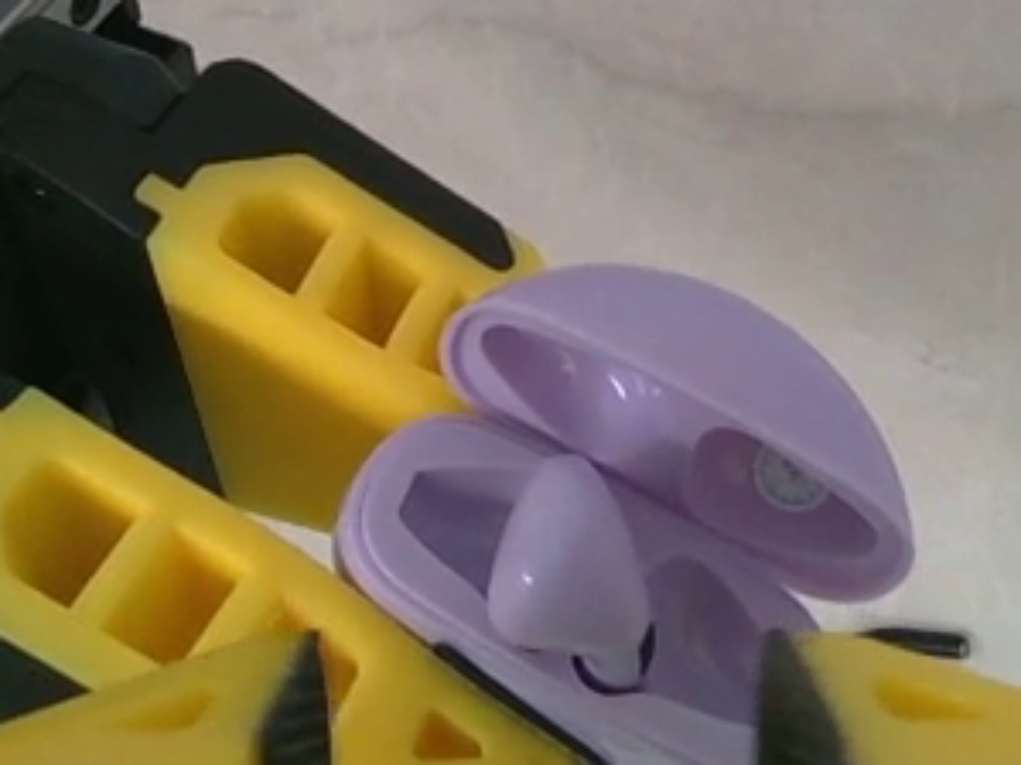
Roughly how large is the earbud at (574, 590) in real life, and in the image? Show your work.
Actual size ≈ 1.6 cm
Endpoints: (557, 653), (605, 485)
Apparent size = sqrt((605 - 557)^2 + (653 - 485)^2) = 175 px
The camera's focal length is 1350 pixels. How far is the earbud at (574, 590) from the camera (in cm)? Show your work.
Distance from the camera = focal length * actual size / apparent size = 1350 * 1.6 / 175 = 12.3 cm
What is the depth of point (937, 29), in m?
0.401
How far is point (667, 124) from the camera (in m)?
0.418
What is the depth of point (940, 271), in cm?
36.8
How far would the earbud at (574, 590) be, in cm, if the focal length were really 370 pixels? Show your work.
Distance from the camera = focal length * actual size / apparent size = 370 * 1.6 / 175 = 3.4 cm
